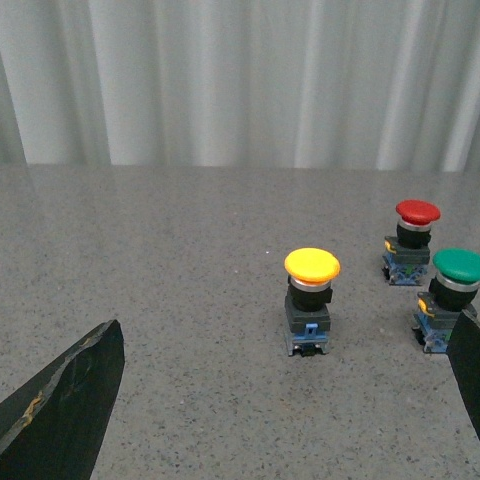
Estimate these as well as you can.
Q1. Suppose the planner flips the frame vertically. Which side, left or right, holds the green button located at (460, 265)?
A1. right

Q2. Suppose a light puff of air blows the green button located at (460, 265) slightly toward the camera's right. Do the green button located at (460, 265) and the yellow button located at (311, 265) end up closer together or further apart?
A2. further apart

